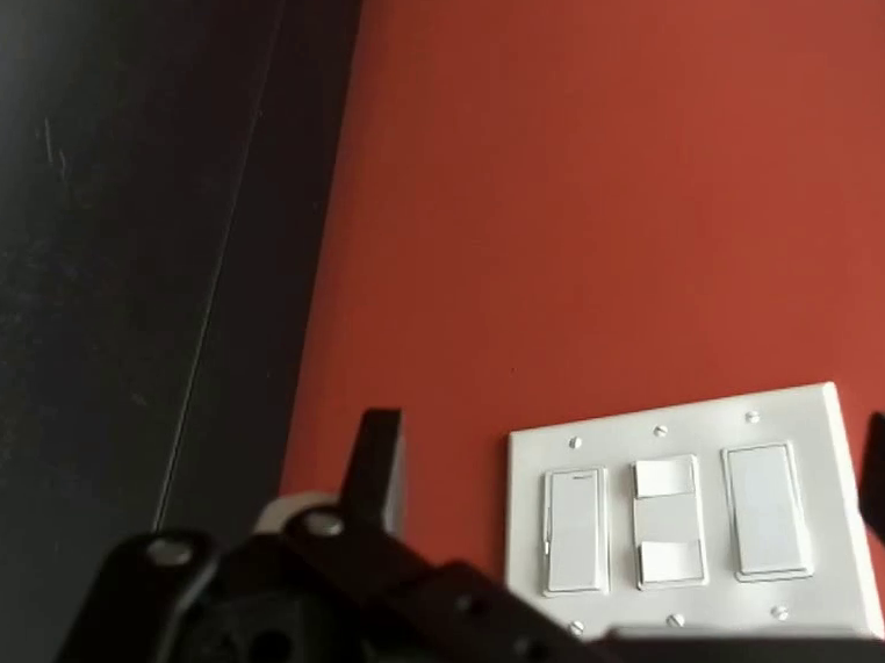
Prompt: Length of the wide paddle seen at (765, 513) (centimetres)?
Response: Probably 6.0cm.

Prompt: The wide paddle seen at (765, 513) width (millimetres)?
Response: My estimate is 29mm.

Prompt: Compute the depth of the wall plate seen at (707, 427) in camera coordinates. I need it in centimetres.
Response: 42.1cm, roughly.

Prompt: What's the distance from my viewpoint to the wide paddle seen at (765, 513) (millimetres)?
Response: I'd estimate 387mm.

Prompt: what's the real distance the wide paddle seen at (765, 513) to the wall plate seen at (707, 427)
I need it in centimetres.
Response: roughly 5.2cm

